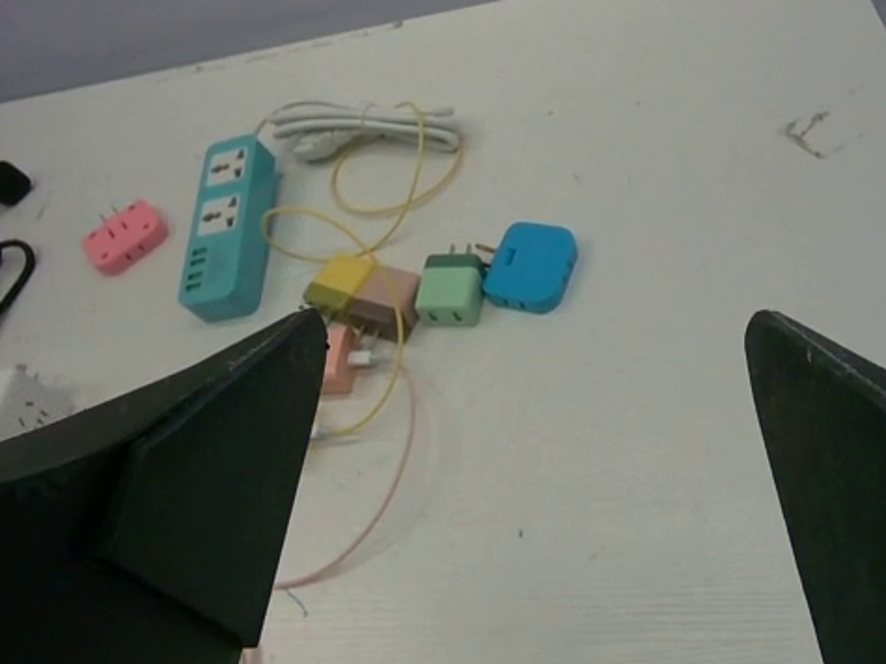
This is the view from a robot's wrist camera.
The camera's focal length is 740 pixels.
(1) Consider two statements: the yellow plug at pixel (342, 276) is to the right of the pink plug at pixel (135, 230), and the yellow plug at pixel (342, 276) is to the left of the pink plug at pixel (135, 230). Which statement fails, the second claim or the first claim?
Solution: The second claim
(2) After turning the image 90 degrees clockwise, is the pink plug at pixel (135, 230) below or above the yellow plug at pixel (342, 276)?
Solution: Above
